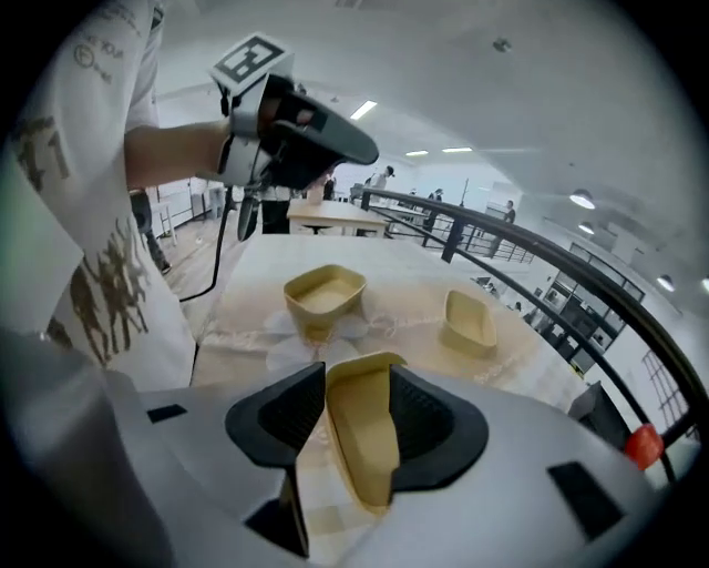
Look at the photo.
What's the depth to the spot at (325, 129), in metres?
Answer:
0.118 m.
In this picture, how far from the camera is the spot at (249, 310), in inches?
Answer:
11.4 in.
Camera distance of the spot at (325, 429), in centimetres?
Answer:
16.0 cm.
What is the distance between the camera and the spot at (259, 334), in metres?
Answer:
0.249 m.
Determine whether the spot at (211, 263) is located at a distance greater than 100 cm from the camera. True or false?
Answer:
True.
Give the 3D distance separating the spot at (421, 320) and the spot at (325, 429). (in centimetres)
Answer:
28.0 cm.
